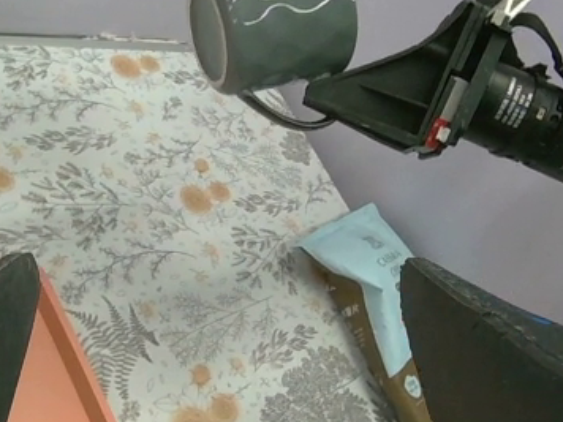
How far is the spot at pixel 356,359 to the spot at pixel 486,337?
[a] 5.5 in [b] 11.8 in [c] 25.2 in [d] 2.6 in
c
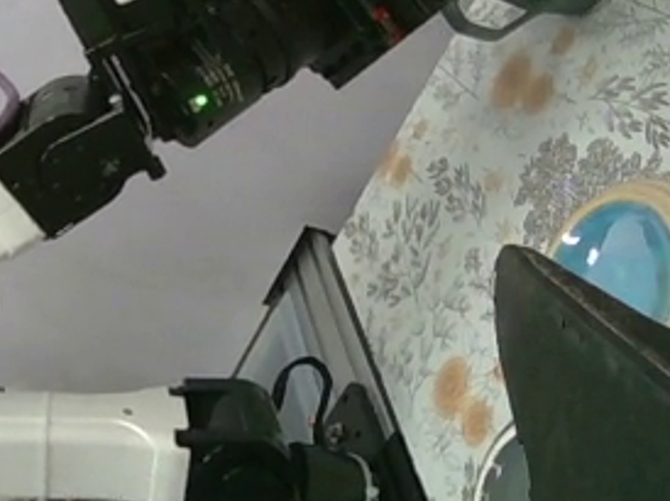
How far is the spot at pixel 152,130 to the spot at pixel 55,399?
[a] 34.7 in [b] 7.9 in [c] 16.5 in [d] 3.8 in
b
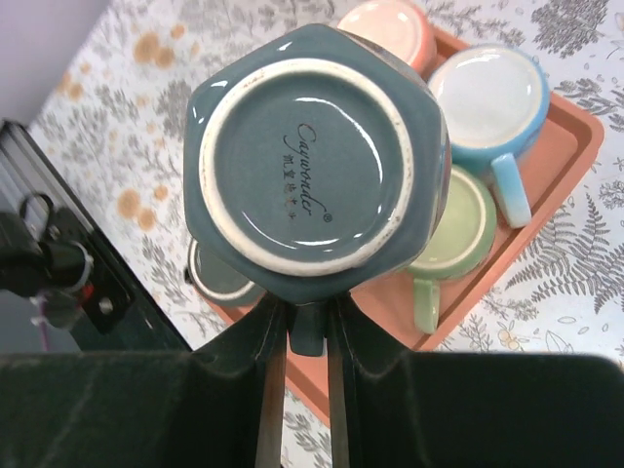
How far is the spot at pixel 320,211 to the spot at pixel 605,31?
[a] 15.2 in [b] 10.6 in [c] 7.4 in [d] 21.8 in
a
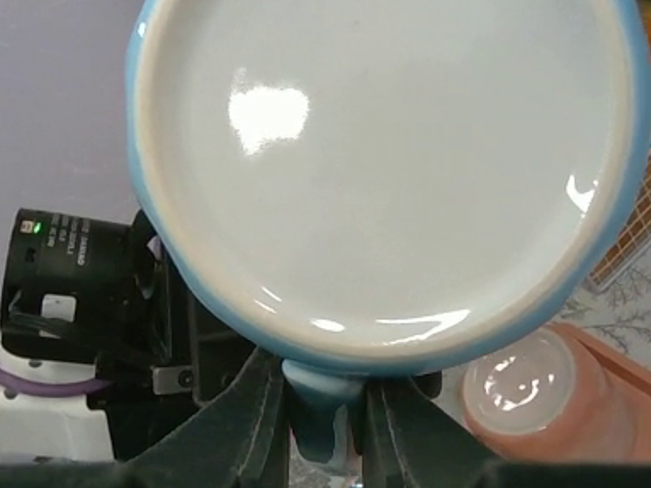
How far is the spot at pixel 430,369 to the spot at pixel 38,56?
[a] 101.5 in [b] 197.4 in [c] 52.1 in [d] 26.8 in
d
